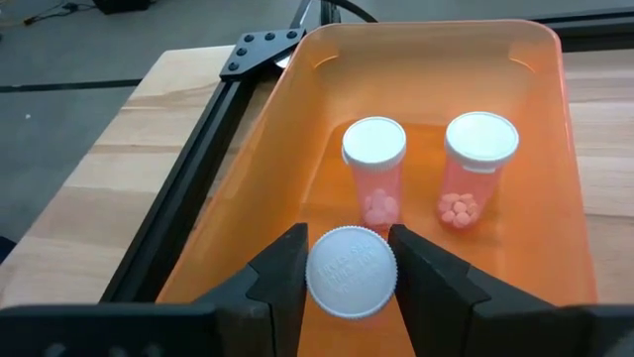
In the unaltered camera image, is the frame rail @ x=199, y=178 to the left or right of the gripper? left
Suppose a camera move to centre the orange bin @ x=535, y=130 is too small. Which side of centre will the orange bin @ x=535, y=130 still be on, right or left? right
